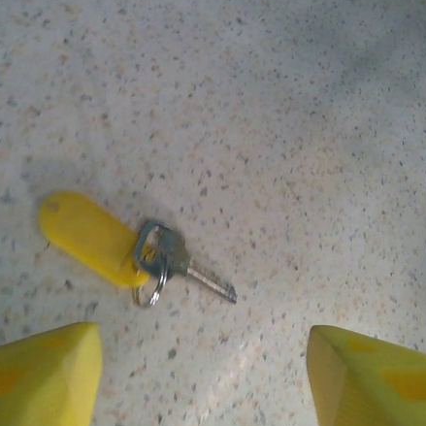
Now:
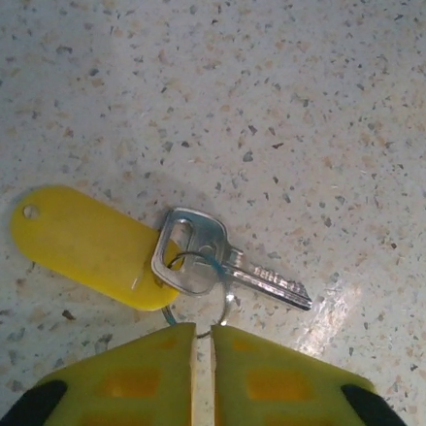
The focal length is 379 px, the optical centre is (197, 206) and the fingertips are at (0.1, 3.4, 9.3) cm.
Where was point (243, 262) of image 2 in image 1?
[194, 264]
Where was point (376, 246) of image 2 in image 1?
[284, 267]
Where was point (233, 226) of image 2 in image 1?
[189, 238]
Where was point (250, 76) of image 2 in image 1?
[210, 136]
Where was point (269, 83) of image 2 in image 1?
[222, 144]
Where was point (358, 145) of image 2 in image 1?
[278, 195]
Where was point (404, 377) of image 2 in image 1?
[295, 361]
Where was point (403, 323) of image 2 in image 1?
[298, 322]
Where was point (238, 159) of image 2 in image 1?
[197, 192]
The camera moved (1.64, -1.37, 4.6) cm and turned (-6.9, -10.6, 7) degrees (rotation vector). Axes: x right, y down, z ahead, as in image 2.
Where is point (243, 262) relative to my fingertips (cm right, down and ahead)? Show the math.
In image 1: (194, 264)
Lens distortion: small
With the camera's turn undone = (194, 264) rotated by (6.9, 10.6, -7) degrees = (269, 214)
Shift in y = 214 - 262 = -48 px
Pixels from centre = 214 - 206 = 8 px
Depth = (focal length * move down - pixels from centre * move ahead) / shift = (379 * (-1.37) - 8 * 4.6) / (-48) = (-519.23 - 36.8) / (-48) = -556.03 / (-48) = 11.6 cm
Right of the camera = (x - centre x) * depth / focal length = (243 - 197) * 11.6 / 379 = 1.4 cm
Down from the camera = (y - centre y) * depth / focal length = (262 - 206) * 11.6 / 379 = 1.7 cm
From the fingertips = (right, down, depth) - fingertips = (1.4, 1.7, 11.6) - (0.1, 3.4, 9.3) = (1.3, -1.7, 2.3) cm
Between the fingers? no
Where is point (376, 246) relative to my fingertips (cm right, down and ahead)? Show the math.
In image 1: (284, 267)
Lens distortion: small
With the camera's turn undone = (284, 267) rotated by (6.9, 10.6, -7) degrees = (365, 207)
Shift in y = 207 - 246 = -39 px
Pixels from centre = 207 - 206 = 1 px
Depth = (focal length * move down - pixels from centre * move ahead) / shift = (379 * (-1.37) - 1 * 4.6) / (-39) = (-519.23 - 4.6) / (-39) = -523.83 / (-39) = 13.4 cm
Right of the camera = (x - centre x) * depth / focal length = (376 - 197) * 13.4 / 379 = 6.3 cm
Down from the camera = (y - centre y) * depth / focal length = (246 - 206) * 13.4 / 379 = 1.4 cm
From the fingertips = (right, down, depth) - fingertips = (6.3, 1.4, 13.4) - (0.1, 3.4, 9.3) = (6.2, -2.0, 4.1) cm
Between the fingers? no
